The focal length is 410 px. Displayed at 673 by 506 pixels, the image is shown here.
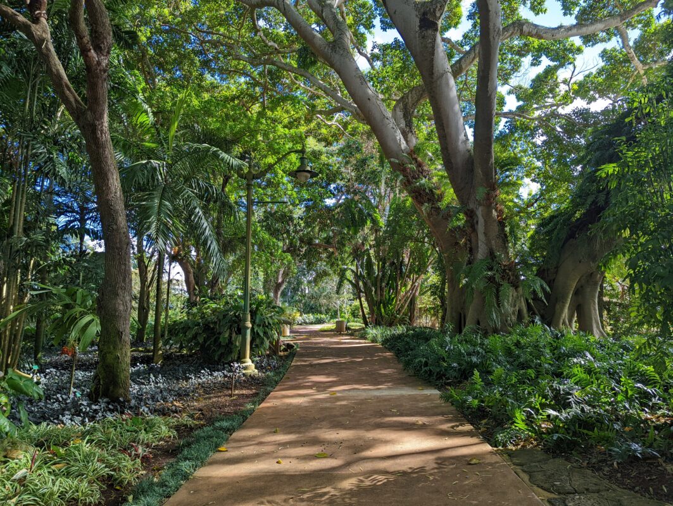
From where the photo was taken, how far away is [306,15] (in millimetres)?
13453

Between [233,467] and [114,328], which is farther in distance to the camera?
[114,328]

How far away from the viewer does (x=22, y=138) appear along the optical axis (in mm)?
6512

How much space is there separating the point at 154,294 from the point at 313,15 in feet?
40.9

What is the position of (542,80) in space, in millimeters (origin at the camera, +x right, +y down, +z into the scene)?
(6127, -5121, 12195)

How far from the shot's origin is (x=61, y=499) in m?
2.67

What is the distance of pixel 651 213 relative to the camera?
3.07 meters

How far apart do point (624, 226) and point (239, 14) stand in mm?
13369

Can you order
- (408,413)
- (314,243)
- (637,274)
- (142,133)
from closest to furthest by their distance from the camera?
1. (637,274)
2. (408,413)
3. (142,133)
4. (314,243)

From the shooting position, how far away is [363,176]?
16609 millimetres

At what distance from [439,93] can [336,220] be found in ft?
27.4

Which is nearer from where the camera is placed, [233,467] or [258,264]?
[233,467]

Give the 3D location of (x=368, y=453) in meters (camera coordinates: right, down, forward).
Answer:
(0.29, 1.78, 3.64)

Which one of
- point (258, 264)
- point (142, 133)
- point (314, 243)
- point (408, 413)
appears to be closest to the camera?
point (408, 413)

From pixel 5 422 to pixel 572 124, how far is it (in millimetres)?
14334

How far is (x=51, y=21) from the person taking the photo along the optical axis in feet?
22.5

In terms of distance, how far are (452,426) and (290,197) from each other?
42.8 ft

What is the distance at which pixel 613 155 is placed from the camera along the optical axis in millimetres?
8688

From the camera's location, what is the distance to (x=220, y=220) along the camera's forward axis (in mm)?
11172

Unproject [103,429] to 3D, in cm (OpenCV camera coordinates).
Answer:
(-227, 172, 400)

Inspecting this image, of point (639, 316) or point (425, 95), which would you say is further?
point (425, 95)

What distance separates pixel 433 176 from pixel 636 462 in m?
8.37

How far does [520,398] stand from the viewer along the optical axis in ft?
13.7
